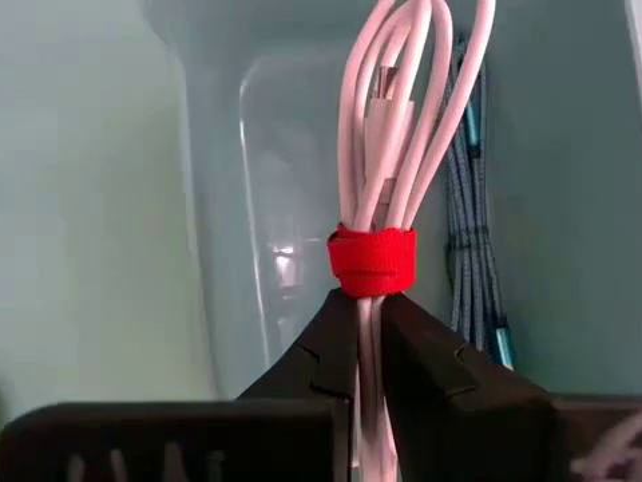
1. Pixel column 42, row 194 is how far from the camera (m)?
The camera is 0.184 metres from pixel column 42, row 194.
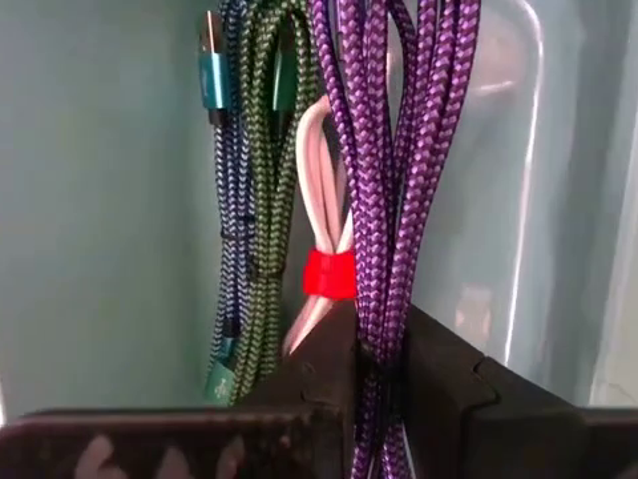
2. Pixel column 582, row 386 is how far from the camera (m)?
The camera is 0.146 metres from pixel column 582, row 386.
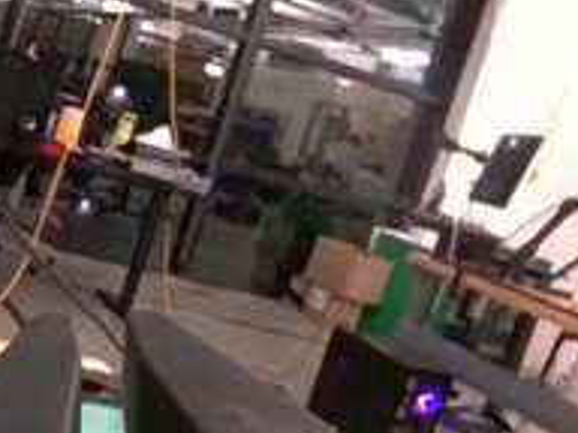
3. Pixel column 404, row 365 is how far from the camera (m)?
The camera is 3.336 metres from pixel column 404, row 365.
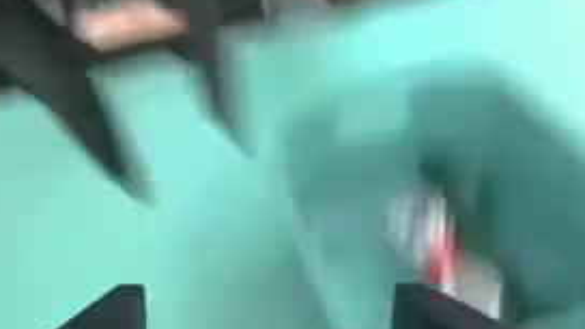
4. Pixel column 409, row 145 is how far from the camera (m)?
The camera is 0.427 metres from pixel column 409, row 145.
